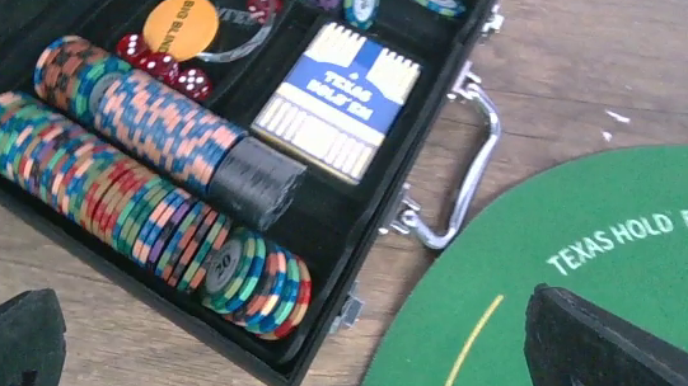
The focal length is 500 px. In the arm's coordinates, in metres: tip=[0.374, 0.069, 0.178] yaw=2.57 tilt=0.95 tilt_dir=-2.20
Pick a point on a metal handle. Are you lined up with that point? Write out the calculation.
Metal handle: pixel (468, 92)
Spot straight below the gripper: (268, 372)
Gap right in the picture ≈ 0.116 m
Gap up in the picture ≈ 0.152 m
Picture right, in the arm's axes = (cos(yaw), sin(yaw)) = (cos(2.57), sin(2.57)) = (-0.841, 0.541)
Picture up, in the arm's axes = (-sin(yaw), cos(yaw)) = (-0.541, -0.841)
Move = gap right · picture right + gap up · picture up = 0.116 · (-0.841, 0.541) + 0.152 · (-0.541, -0.841) = (-0.180, -0.065) m
Goal = tip + move = (0.374, 0.069) + (-0.180, -0.065) = (0.194, 0.004) m
Distance to move = √((-0.180)² + (-0.065)²) = 0.191 m
Lined up (within 0.02 m)? 0.191 ≥ 0.02, so no
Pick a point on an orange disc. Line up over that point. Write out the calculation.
Orange disc: pixel (179, 28)
Spot straight below the gripper: (268, 372)
Gap right in the picture ≈ -0.058 m
Gap up in the picture ≈ 0.195 m
Picture right, in the arm's axes = (cos(yaw), sin(yaw)) = (cos(2.57), sin(2.57)) = (-0.841, 0.541)
Picture up, in the arm's axes = (-sin(yaw), cos(yaw)) = (-0.541, -0.841)
Move = gap right · picture right + gap up · picture up = -0.058 · (-0.841, 0.541) + 0.195 · (-0.541, -0.841) = (-0.057, -0.195) m
Goal = tip + move = (0.374, 0.069) + (-0.057, -0.195) = (0.317, -0.126) m
Distance to move = √((-0.057)² + (-0.195)²) = 0.203 m
Lined up before moving (within 0.02 m)? 0.203 ≥ 0.02, so no
